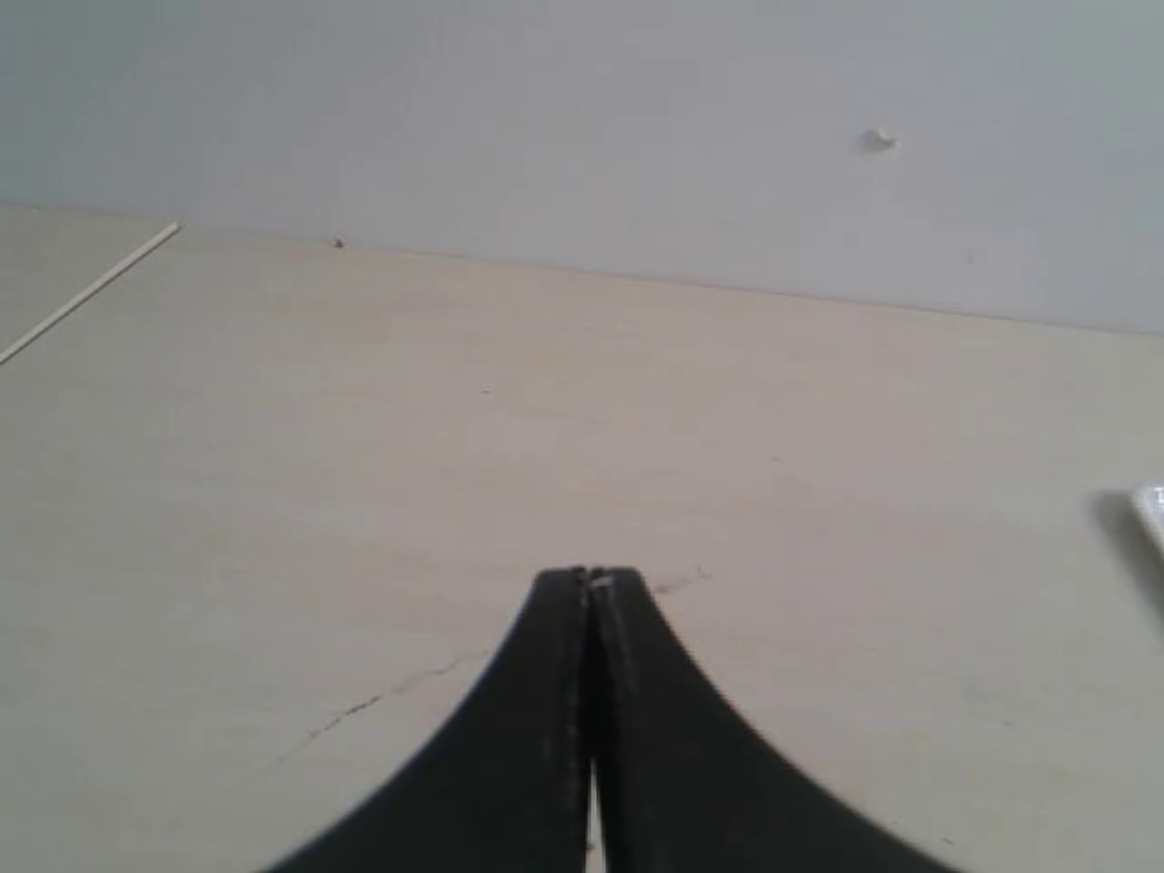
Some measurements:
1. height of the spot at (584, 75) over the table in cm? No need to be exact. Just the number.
15
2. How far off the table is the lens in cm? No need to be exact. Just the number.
27
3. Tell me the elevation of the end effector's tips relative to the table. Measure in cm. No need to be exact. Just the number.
18
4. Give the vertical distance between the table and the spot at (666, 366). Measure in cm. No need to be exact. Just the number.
0
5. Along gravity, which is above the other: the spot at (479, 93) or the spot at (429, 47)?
spot at (429, 47)
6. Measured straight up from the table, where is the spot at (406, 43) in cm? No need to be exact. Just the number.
16
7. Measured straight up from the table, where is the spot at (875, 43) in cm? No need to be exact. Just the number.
18
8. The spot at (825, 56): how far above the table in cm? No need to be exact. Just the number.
17
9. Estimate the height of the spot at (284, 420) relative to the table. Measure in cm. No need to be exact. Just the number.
0
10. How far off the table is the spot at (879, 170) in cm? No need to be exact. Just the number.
10
